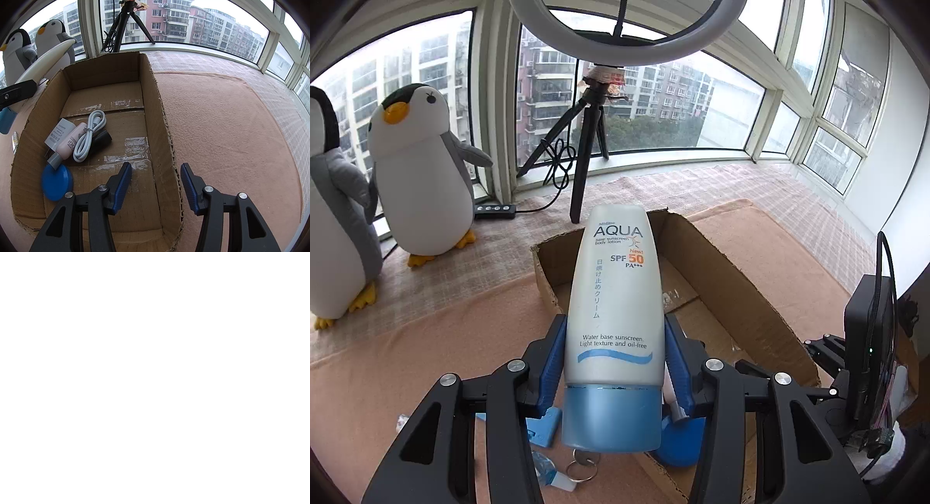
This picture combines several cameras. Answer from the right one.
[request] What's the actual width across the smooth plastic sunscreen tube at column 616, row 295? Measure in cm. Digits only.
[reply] 4
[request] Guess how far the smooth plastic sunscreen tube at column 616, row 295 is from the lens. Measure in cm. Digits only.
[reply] 10
